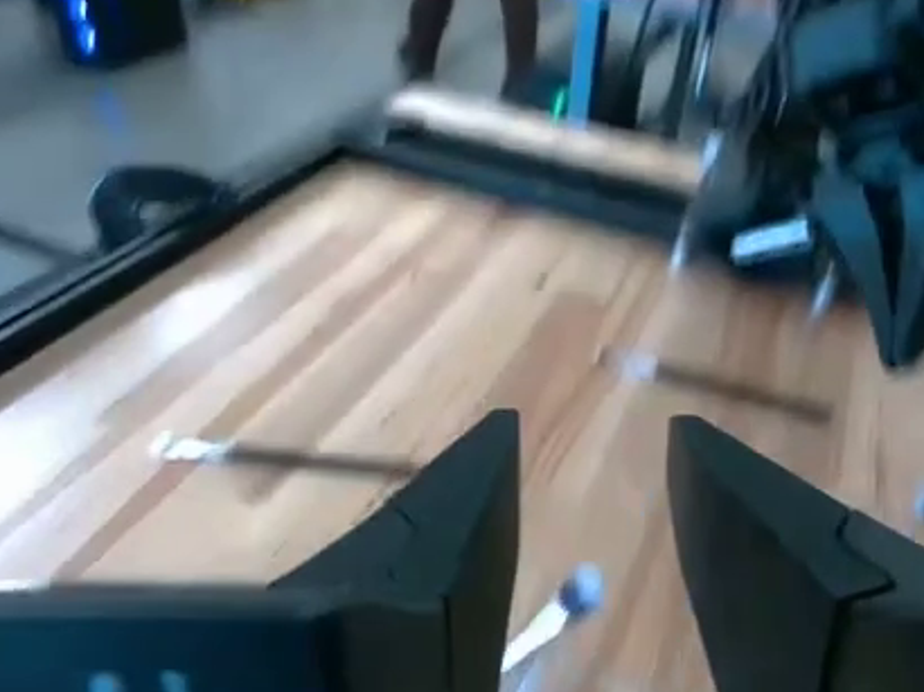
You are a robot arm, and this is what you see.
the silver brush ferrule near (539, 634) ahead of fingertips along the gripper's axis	14.6 centimeters
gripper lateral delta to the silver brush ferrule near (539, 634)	Left by 1.1 centimeters
